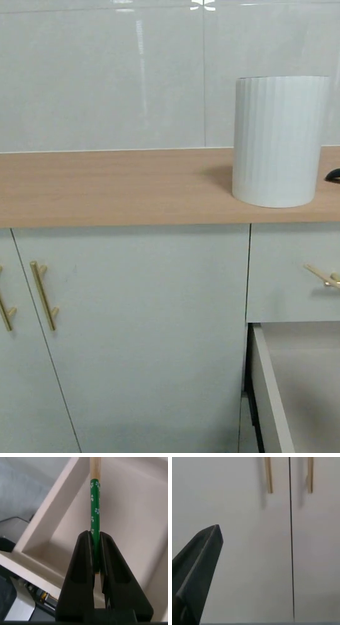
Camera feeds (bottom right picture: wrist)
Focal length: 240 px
Please report the distance between the lens and the spot at pixel [323, 525]. Reply in plain English.
I'd say 20.8 in.
Let me know the depth of the white cabinet doors seen at [293, 503]. Reply in plain English.
That's 19.9 in.
Give me the range from the camera to the spot at pixel [302, 530]. Reply in plain English.
21.4 in, roughly.
When you look at this picture and think about how far things are from the camera, which would you say is nearer, the spot at pixel [211, 485] or the spot at pixel [189, 624]? Reply in plain English.
The spot at pixel [189, 624] is closer.
depth from camera for the spot at pixel [246, 583]
Reply in plain English.
26.1 in from the camera.
which one is more distant the spot at pixel [230, 547] or the spot at pixel [328, 470]
Reply in plain English.
I'd go with the spot at pixel [230, 547].
Taking depth into account, what's the distance between the spot at pixel [230, 547] and the white cabinet doors seen at [293, 503]? Reply in plain English.
Somewhere around 7.8 in.
